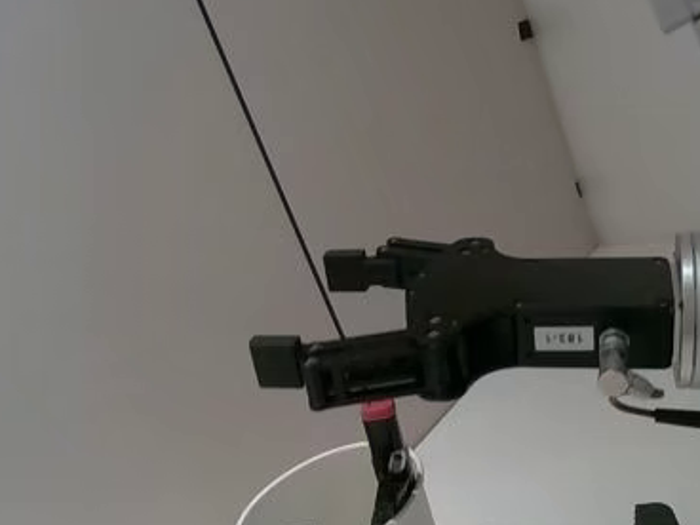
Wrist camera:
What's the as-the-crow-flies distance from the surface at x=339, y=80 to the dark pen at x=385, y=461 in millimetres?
345

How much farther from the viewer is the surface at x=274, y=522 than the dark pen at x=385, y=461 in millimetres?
53

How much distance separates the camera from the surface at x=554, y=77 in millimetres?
766

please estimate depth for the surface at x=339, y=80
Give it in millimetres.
570

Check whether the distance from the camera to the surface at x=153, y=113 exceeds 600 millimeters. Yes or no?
No.

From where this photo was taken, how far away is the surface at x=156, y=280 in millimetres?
444

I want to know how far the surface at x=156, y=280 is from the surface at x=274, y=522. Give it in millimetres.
161

